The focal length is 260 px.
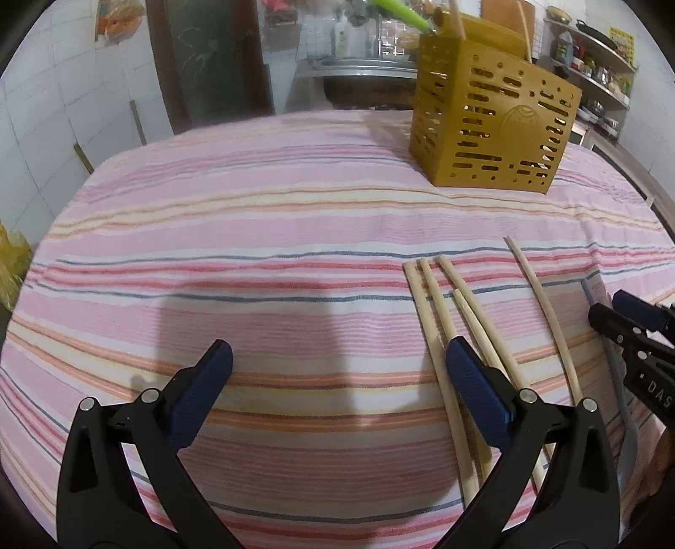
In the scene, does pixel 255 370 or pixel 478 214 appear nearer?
pixel 255 370

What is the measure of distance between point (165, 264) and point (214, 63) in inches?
58.26

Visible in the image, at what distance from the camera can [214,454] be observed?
82 millimetres

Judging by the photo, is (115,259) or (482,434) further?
(115,259)

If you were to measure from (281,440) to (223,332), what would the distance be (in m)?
0.061

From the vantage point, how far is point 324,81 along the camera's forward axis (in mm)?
784

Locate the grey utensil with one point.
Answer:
[629, 422]

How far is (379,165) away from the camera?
0.710 feet

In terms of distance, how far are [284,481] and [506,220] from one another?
0.220 m

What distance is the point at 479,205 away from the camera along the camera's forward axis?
0.184 m

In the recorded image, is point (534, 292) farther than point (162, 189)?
No

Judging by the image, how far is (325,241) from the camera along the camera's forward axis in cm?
15.8

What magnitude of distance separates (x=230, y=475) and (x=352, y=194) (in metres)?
0.189

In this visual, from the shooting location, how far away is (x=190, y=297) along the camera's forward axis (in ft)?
0.434

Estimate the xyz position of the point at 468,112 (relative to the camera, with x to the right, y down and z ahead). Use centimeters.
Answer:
(9.8, -11.7, 15.2)

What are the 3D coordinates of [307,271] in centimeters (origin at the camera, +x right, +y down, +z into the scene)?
(-1.6, 0.1, 14.4)

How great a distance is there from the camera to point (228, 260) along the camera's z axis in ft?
0.492

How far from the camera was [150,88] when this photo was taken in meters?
0.946
